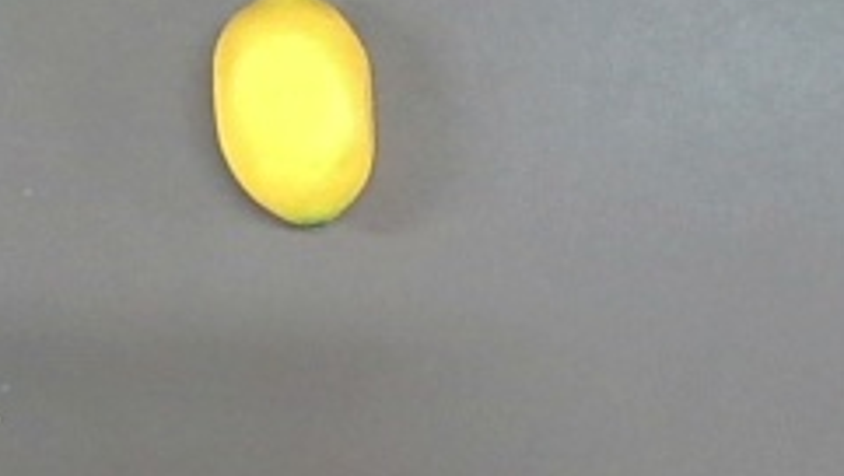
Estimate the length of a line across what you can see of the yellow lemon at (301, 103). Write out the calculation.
Actual size ≈ 6.1 cm
Edges: (211, 103), (376, 103)
Apparent size = 376 − 211 = 165 px
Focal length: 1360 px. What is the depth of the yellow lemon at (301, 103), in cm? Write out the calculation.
Distance = focal length × actual size ÷ apparent size = 1360 × 6.1 ÷ 165 = 50.3 cm
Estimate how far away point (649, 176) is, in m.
0.555
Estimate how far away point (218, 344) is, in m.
0.569
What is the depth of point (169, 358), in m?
0.570
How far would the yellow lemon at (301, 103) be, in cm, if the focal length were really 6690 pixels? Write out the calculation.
Distance = focal length × actual size ÷ apparent size = 6690 × 6.1 ÷ 165 = 247.3 cm
